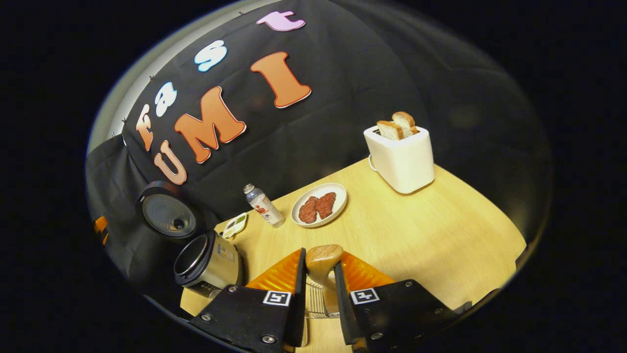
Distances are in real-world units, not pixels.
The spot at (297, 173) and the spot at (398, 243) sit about 22.5 inches from each other.
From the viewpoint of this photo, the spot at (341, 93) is 21.7 inches away.
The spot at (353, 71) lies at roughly 19.5 inches from the camera.
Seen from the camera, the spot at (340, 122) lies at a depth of 24.4 inches.
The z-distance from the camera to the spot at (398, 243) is 10.7 inches.
